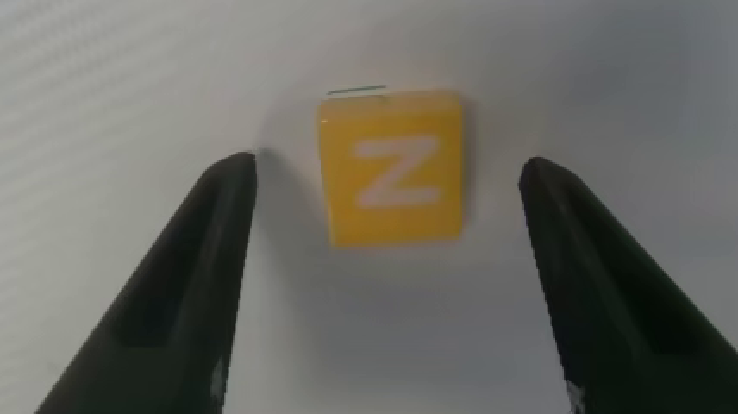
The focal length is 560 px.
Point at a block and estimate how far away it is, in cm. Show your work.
Position in the image: (388, 133)
Opposite edges: (387, 93), (397, 241)
Apparent span = √((397 - 387)² + (241 - 93)²) = 148 px
Actual span ≈ 3.2 cm
Depth = focal length · actual span / apparent span = 560 · 3.2 / 148 = 12.1 cm
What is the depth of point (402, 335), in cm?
15.1
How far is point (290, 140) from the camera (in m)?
0.127
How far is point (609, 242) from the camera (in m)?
0.105
